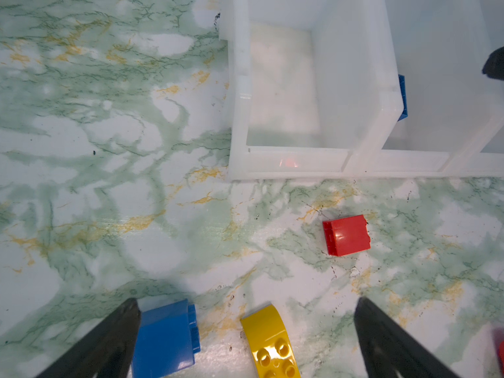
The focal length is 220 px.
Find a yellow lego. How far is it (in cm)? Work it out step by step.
Position in the image: (263, 327)
Opposite edges: (253, 357), (290, 345)
Apparent size = sqrt((290 - 253)^2 + (357 - 345)^2) = 39 px
Real size ≈ 3.1 cm
Distance = focal length * real size / apparent size = 220 * 3.1 / 39 = 17.5 cm
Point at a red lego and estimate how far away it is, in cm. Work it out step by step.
Position in the image: (347, 235)
Opposite edges: (325, 240), (367, 231)
Apparent size = sqrt((367 - 325)^2 + (240 - 231)^2) = 43 px
Real size ≈ 4.2 cm
Distance = focal length * real size / apparent size = 220 * 4.2 / 43 = 21.5 cm
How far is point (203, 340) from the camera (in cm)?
18.4
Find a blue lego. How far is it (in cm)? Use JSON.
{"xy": [167, 341], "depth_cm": 14.9}
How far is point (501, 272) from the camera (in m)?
0.274
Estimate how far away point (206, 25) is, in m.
0.232
